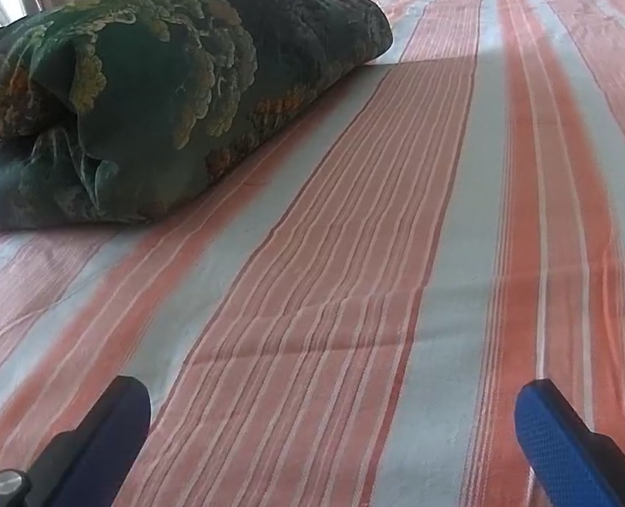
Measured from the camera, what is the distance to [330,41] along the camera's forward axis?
0.339m

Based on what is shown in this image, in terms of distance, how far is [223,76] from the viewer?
26.3 centimetres

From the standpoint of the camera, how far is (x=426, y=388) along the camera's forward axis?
0.464ft

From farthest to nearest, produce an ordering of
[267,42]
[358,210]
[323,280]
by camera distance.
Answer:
1. [267,42]
2. [358,210]
3. [323,280]

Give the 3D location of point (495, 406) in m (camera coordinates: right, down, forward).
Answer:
(0.054, 0.046, 0.127)

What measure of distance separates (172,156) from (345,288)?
0.130 metres

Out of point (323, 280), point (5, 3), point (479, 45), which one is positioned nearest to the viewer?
point (323, 280)

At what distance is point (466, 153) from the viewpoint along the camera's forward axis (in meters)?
0.245

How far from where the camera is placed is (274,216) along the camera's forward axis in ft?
0.795

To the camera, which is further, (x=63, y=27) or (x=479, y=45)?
(x=479, y=45)

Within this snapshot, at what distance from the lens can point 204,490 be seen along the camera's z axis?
0.129 m

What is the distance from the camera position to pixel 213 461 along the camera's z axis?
0.137 m

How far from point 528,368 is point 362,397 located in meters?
0.054

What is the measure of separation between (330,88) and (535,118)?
0.187m

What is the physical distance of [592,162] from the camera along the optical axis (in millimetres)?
206

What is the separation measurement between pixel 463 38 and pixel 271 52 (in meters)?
0.260

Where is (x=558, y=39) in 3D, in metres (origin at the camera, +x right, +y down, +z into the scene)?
(0.248, -0.216, 0.396)

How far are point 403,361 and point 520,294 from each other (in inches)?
1.93

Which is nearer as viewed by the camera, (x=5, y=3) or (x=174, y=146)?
(x=174, y=146)

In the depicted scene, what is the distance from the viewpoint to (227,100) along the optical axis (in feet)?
0.885

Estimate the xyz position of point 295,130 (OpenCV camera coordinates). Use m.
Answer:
(-0.013, -0.087, 0.328)

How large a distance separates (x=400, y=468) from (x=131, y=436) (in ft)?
0.241
